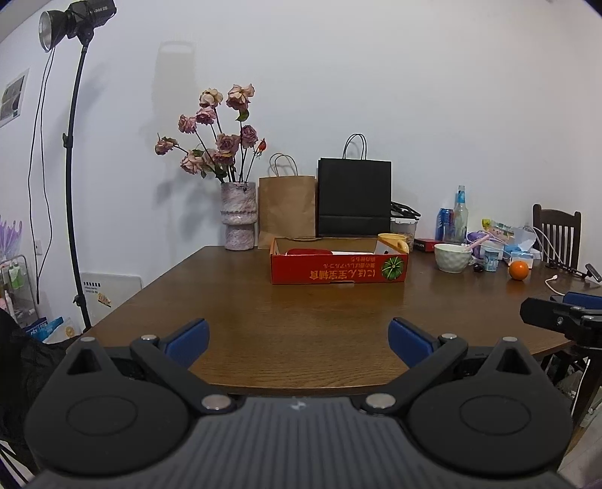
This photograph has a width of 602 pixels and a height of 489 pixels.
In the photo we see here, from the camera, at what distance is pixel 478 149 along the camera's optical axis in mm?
993

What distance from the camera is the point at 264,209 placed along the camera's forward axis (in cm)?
102.5

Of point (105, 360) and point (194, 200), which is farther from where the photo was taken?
point (194, 200)

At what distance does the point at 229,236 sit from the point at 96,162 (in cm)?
79.5

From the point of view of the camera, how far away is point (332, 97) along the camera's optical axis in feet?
3.183

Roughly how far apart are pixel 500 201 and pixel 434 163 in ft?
1.295

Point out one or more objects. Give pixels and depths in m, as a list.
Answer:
- table (301,320): 0.469 m

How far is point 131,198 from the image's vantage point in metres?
1.061

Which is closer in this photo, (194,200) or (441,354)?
(441,354)

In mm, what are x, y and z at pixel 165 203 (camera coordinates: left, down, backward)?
(558, -198, -1067)

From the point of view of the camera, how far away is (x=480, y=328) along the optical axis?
404mm

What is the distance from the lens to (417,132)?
0.991m

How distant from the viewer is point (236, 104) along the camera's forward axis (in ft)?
2.284

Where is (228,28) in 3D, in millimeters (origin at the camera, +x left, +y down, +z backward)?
(305, -950, -896)

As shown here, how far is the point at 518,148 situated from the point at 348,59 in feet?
2.939

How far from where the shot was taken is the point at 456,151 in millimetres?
1001

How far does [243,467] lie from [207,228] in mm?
1118

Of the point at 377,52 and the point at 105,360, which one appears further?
the point at 377,52
